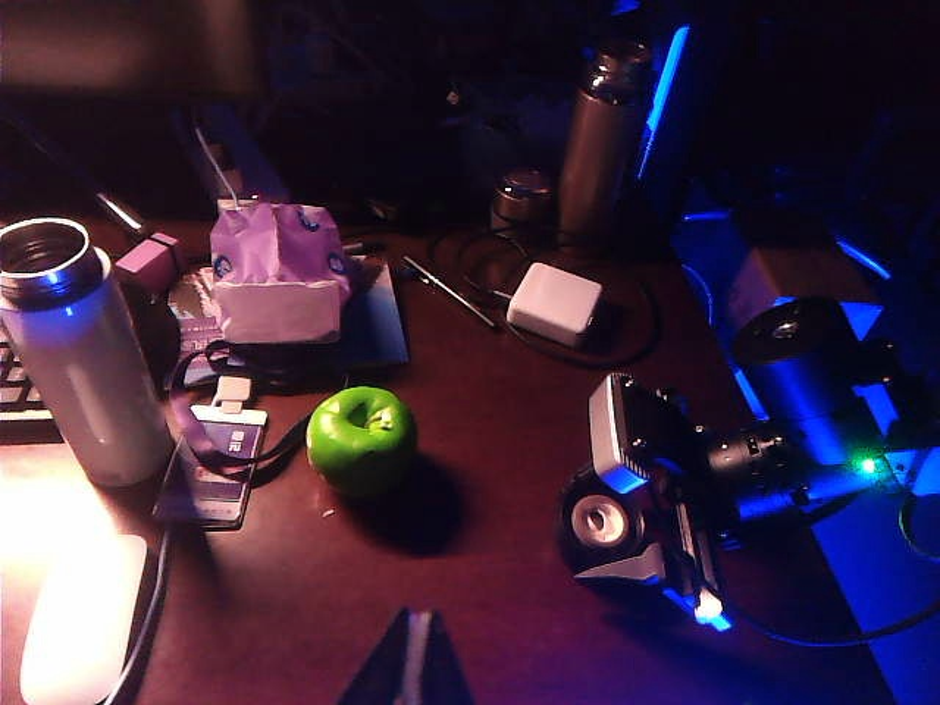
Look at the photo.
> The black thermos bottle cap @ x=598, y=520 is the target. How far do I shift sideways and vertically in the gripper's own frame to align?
right: 8.8 centimetres, then down: 25.1 centimetres
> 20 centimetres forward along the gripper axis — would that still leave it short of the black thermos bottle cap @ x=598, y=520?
yep
